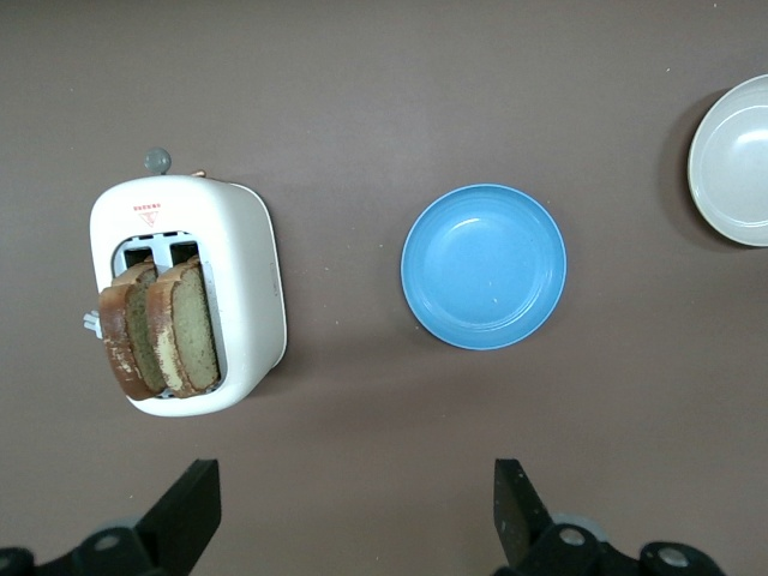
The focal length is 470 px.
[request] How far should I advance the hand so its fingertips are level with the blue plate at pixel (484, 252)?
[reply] about 41.0 cm
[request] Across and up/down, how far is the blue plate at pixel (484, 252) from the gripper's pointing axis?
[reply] right by 12.7 cm; up by 7.6 cm
